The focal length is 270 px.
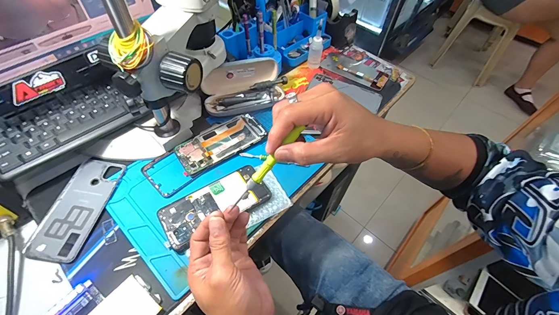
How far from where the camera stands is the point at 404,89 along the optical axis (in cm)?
62.4

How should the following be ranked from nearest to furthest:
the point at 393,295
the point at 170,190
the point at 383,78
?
the point at 170,190 < the point at 393,295 < the point at 383,78

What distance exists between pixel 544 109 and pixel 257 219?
740mm

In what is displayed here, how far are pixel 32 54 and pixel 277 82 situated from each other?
0.396 m

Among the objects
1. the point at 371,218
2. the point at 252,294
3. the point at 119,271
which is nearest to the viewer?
the point at 252,294

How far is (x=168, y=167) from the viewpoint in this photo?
1.524 ft

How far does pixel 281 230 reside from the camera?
59.6 centimetres

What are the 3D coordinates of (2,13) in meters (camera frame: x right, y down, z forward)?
(-0.347, -0.180, 0.339)

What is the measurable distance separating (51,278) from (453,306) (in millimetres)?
871

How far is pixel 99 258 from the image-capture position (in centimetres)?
37.2

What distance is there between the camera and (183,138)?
1.603 ft

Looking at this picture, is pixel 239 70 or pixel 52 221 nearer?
pixel 52 221

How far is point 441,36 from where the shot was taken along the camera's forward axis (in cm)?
210.6

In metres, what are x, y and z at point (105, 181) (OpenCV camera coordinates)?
(-0.282, 0.038, 0.439)

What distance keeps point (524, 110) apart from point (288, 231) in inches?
75.32

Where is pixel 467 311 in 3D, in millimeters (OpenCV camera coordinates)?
(484, 395, 697)

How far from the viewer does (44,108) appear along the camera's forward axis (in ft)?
1.461

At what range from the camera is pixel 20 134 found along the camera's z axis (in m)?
0.413

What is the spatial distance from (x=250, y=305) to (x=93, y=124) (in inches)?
15.11

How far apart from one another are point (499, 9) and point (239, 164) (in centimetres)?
198.3

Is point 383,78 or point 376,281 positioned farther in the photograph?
point 383,78

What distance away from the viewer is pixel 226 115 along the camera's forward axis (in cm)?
53.1
